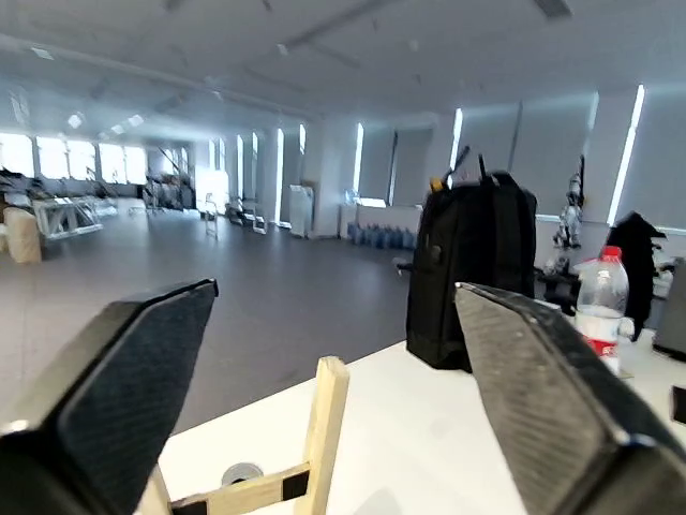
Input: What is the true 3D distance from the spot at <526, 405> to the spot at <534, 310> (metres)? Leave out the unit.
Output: 0.019
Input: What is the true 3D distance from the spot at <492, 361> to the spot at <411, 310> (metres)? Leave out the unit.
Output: 0.757
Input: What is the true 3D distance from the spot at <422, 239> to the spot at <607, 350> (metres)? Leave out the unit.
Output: 0.464
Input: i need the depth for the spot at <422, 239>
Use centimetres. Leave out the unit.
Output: 76.9
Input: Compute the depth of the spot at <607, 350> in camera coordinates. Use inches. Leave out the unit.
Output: 27.9
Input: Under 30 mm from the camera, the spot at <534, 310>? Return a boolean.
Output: False
